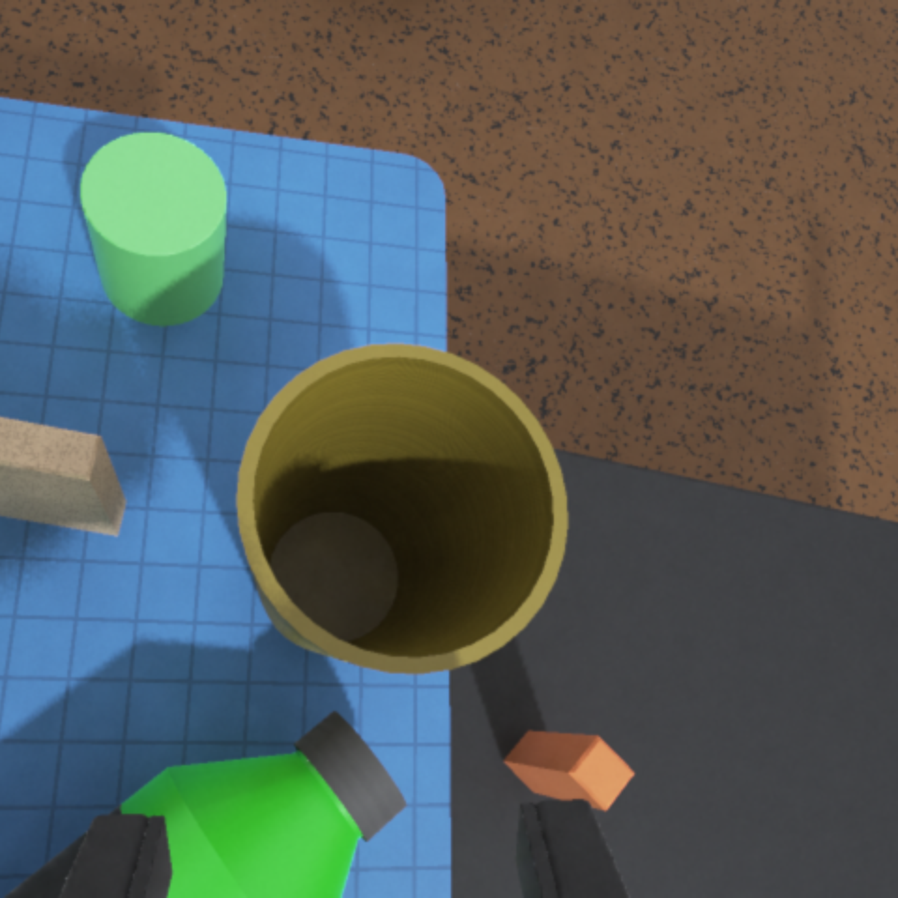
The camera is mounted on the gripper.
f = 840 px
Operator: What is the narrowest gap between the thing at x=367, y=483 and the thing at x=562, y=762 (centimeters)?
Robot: Approx. 4.8 cm.
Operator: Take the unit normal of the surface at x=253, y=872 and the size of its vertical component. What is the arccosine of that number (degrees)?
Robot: Approx. 33 deg.
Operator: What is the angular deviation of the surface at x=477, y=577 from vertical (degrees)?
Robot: Approx. 6 deg.
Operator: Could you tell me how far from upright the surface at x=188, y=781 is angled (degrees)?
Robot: Approx. 21 deg.
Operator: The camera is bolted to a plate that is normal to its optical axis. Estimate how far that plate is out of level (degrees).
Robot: Approx. 23 deg.
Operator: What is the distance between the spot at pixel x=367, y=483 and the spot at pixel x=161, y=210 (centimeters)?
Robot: Approx. 9.5 cm.
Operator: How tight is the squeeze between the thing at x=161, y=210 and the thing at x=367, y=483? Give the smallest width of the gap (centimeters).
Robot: Approx. 6.8 cm.
